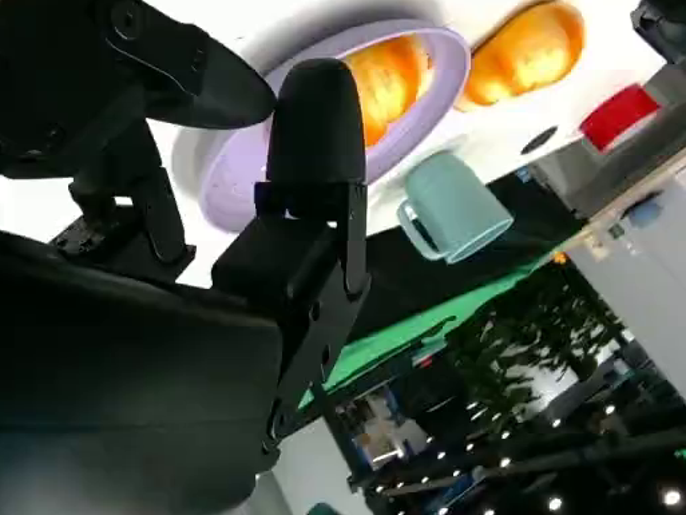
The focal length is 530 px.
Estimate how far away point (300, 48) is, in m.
0.28
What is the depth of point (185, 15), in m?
0.22
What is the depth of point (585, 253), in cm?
255.7
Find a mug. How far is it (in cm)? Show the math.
Pixel: (460, 214)
Edge pixels: (411, 240), (481, 181)
Size in pixels = √((481 - 411)² + (240 - 181)²) = 92 px
Actual size ≈ 9.3 cm
Distance = focal length × actual size / size in pixels = 530 × 9.3 / 92 = 53.6 cm
